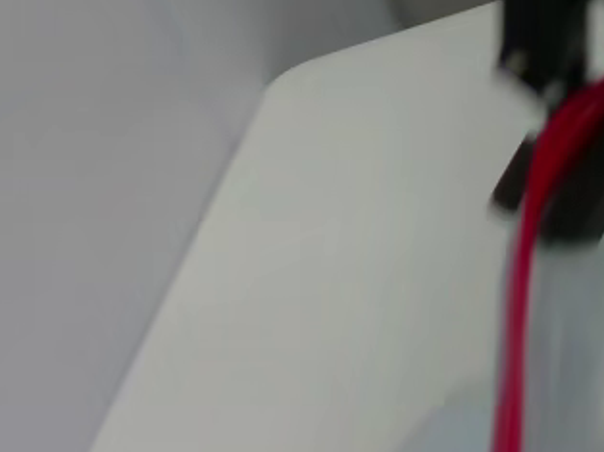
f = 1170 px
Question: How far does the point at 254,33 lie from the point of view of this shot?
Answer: 66.0cm

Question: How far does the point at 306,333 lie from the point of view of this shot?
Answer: 46.4cm

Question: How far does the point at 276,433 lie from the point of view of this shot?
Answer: 42.3cm

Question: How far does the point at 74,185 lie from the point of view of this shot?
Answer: 47.4cm

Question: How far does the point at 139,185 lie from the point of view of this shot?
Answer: 52.1cm

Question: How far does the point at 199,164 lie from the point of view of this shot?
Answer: 57.4cm

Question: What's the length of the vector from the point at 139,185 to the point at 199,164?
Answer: 5.9cm

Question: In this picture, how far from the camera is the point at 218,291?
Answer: 51.6cm

